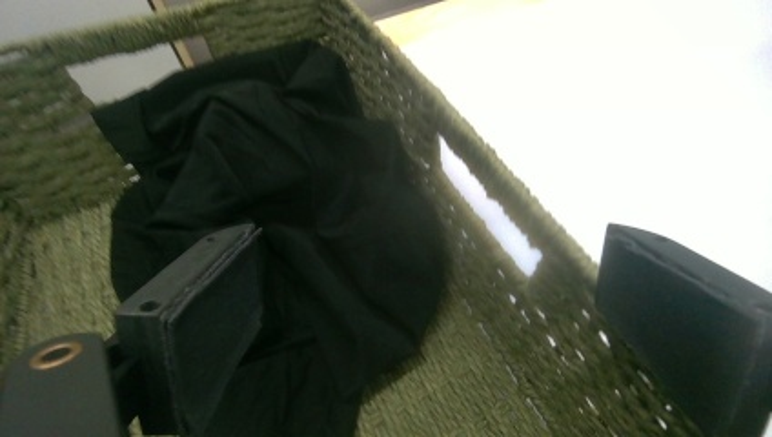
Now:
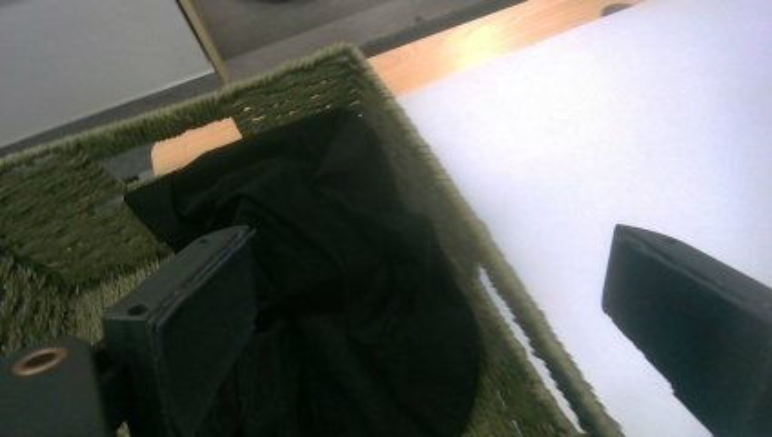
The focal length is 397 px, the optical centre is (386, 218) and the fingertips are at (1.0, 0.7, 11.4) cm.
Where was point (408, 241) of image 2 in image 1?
[374, 146]
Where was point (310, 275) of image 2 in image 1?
[278, 176]
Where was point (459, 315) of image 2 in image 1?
[423, 215]
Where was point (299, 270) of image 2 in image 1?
[267, 171]
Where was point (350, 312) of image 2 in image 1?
[317, 217]
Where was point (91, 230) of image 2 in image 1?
[54, 151]
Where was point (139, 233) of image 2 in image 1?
[105, 162]
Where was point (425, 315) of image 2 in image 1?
[389, 215]
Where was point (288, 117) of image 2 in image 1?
[259, 43]
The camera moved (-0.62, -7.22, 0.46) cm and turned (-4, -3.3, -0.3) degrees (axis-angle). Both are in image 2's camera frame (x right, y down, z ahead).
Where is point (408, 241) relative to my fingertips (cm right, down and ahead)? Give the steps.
In image 1: (374, 146)
Lens distortion: small
Corrected for the turn = (374, 146) rotated by (4, 3.3, 0.3) degrees = (397, 117)
Disparity in y = 117 - 241 = -124 px
Pixels from centre = 117 - 218 = -101 px
Depth = (focal length · move down - pixels from centre · move ahead) / disparity = (397 · (-7.22) - (-101) · 0.46) / (-124) = (-2866.34 - (-46.46)) / (-124) = -2819.88 / (-124) = 22.7 cm
Right of the camera = (x - centre x) · depth / focal length = (408 - 386) · 22.7 / 397 = 1.3 cm
Down from the camera = (y - centre y) · depth / focal length = (241 - 218) · 22.7 / 397 = 1.3 cm
Offset = (right, down, depth) - fingertips = (1.3, 1.3, 22.7) - (1.0, 0.7, 11.4) = (0.3, 0.6, 11.3) cm
Between the fingers? no
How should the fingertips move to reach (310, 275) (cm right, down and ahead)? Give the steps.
In image 1: (278, 176)
Lens distortion: small
Corrected for the turn = (278, 176) rotated by (4, 3.3, 0.3) degrees = (302, 148)
Disparity in y = 148 - 275 = -127 px
Pixels from centre = 148 - 218 = -70 px
Depth = (focal length · move down - pixels from centre · move ahead) / disparity = (397 · (-7.22) - (-70) · 0.46) / (-127) = (-2866.34 - (-32.2)) / (-127) = -2834.14 / (-127) = 22.3 cm
Right of the camera = (x - centre x) · depth / focal length = (310 - 386) · 22.3 / 397 = -4.3 cm
Down from the camera = (y - centre y) · depth / focal length = (275 - 218) · 22.3 / 397 = 3.2 cm
Offset = (right, down, depth) - fingertips = (-4.3, 3.2, 22.3) - (1.0, 0.7, 11.4) = (-5.3, 2.5, 10.9) cm
Between the fingers? no
